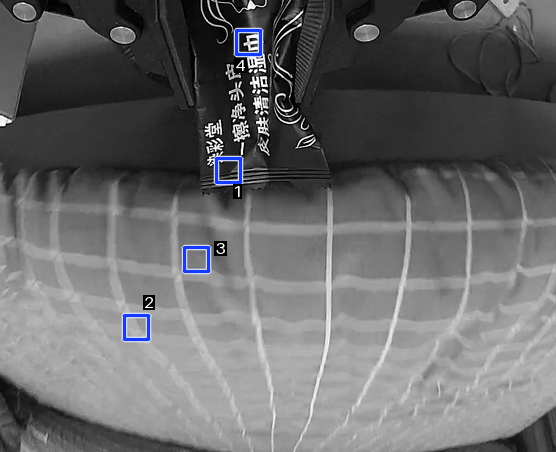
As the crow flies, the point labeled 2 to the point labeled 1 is 0.176 m.
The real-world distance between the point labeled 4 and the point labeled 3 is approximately 0.139 m.
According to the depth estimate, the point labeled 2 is 0.240 m from the camera.
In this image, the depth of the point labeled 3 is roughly 0.203 m.
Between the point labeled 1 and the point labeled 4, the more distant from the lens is the point labeled 1.
